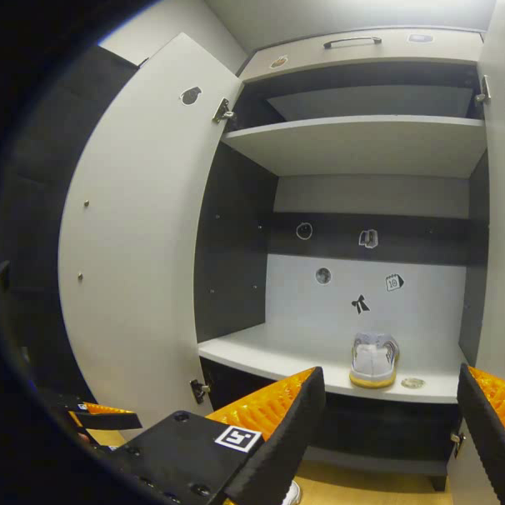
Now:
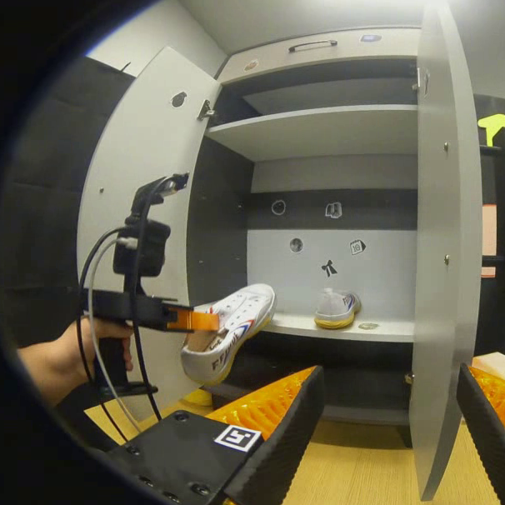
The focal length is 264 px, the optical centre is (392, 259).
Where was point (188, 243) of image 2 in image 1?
[197, 264]
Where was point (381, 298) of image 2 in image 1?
[421, 344]
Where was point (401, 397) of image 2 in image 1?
[440, 450]
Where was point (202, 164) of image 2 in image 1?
[217, 174]
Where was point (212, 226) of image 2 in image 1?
[226, 246]
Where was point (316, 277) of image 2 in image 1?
[344, 313]
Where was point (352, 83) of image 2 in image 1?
[398, 91]
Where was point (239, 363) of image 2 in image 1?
hidden
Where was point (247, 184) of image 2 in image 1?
[268, 201]
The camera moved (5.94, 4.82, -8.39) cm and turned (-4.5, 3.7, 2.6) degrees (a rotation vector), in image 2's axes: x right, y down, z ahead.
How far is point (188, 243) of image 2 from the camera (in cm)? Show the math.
In image 1: (197, 264)
Lens distortion: too large to triangulate
Estimated depth ≈ 43.1 cm
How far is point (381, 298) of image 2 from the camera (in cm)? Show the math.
In image 1: (421, 344)
Lens distortion: too large to triangulate
Estimated depth ≈ 68.7 cm
